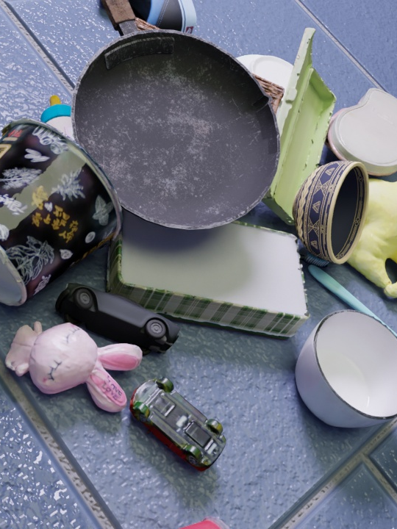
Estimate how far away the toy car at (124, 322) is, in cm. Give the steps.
Edges: (58, 295), (175, 342)
True size ≈ 11.3 cm
Apparent size = √((175 - 58)² + (342 - 295)²) = 126 px
Focal length ≈ 670 px
Distance = focal length · true size / apparent size = 670 · 11.3 / 126 = 60.1 cm
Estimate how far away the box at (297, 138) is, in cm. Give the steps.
Edges: (314, 29), (268, 207)
True size ≈ 21.1 cm
Apparent size = √((314 - 268)² + (207 - 29)²) = 184 px
Distance = focal length · true size / apparent size = 670 · 21.1 / 184 = 76.8 cm
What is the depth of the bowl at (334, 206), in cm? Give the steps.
Edges: (335, 161), (335, 263)
True size ≈ 11.4 cm
Apparent size = 263 - 161 = 102 px
Distance = focal length · true size / apparent size = 670 · 11.4 / 102 = 74.9 cm
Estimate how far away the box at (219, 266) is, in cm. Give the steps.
Edges: (108, 252), (304, 288)
True size ≈ 20.2 cm
Apparent size = √((304 - 108)² + (288 - 252)²) = 199 px
Distance = focal length · true size / apparent size = 670 · 20.2 / 199 = 68.0 cm
